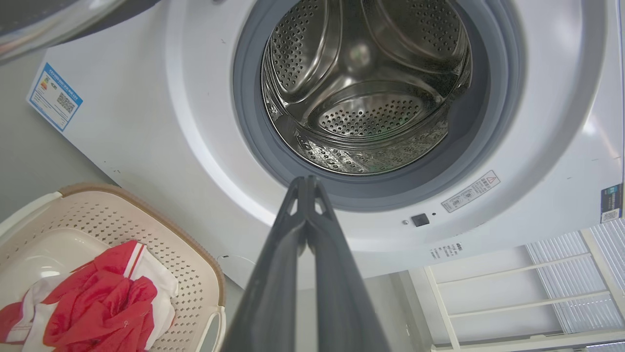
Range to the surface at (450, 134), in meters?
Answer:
0.355 m
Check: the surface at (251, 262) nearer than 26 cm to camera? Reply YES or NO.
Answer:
NO
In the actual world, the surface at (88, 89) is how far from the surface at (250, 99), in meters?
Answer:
0.243 m
